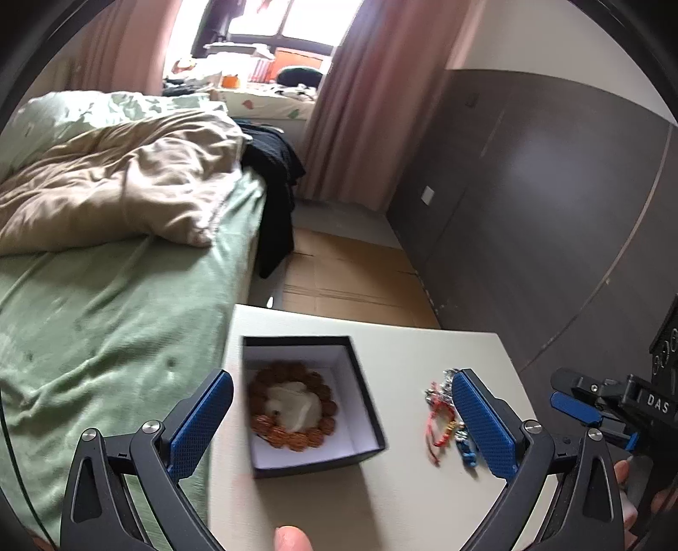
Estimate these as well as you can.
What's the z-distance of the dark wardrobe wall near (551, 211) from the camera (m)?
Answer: The camera is 0.590 m from the dark wardrobe wall near (551, 211).
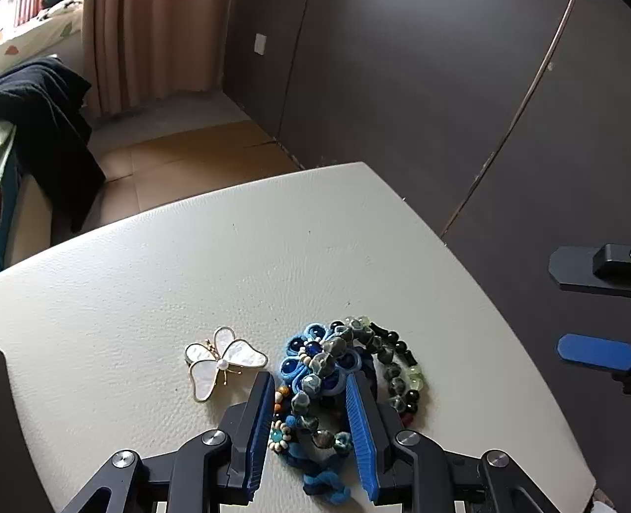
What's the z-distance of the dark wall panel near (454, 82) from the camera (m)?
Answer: The camera is 0.480 m from the dark wall panel near (454, 82).
